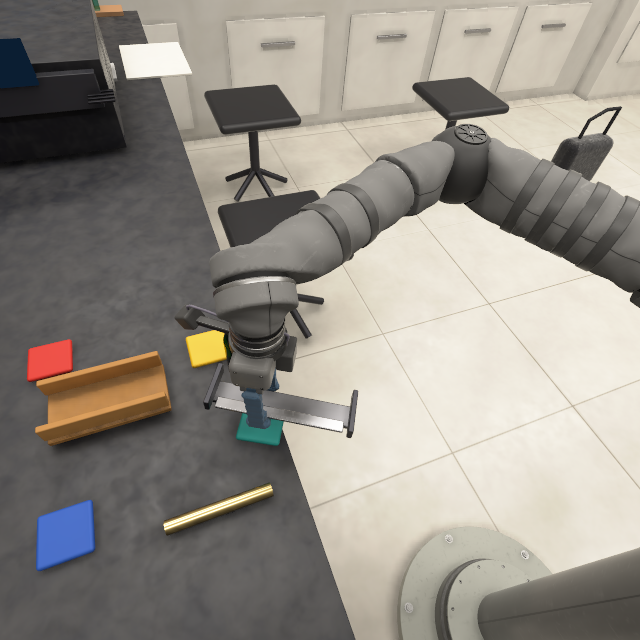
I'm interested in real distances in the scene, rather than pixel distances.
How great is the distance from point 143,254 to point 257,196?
5.708 ft

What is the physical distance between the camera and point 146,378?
70.5 cm

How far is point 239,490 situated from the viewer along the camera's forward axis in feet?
2.023

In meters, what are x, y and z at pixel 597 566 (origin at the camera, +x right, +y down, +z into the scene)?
(0.498, 0.442, 0.752)

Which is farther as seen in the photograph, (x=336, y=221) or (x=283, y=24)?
(x=283, y=24)

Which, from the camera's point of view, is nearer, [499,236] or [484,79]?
[499,236]

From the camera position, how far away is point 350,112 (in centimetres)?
316.3

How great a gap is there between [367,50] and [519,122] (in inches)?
55.67

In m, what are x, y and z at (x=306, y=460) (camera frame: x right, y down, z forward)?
(-0.050, 0.520, 1.550)

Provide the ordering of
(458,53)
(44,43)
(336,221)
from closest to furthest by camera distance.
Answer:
(336,221)
(44,43)
(458,53)

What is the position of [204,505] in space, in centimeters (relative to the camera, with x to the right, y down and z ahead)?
(-16.6, 26.6, 60.1)

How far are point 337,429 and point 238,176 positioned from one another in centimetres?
223.5

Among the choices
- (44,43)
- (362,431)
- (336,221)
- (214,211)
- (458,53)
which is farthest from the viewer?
(458,53)

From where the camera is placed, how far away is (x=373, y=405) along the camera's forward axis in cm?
171.0

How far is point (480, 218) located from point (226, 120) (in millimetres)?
1558

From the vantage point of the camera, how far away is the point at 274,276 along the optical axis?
395 millimetres

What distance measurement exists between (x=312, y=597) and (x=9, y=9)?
5.190 feet

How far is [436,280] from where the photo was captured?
218.7 centimetres

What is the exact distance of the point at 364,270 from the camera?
86.58 inches

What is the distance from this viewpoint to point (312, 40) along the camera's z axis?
2676 millimetres

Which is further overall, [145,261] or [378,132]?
[378,132]

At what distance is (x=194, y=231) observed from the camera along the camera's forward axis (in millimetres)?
968

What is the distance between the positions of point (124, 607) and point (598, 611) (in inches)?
29.64
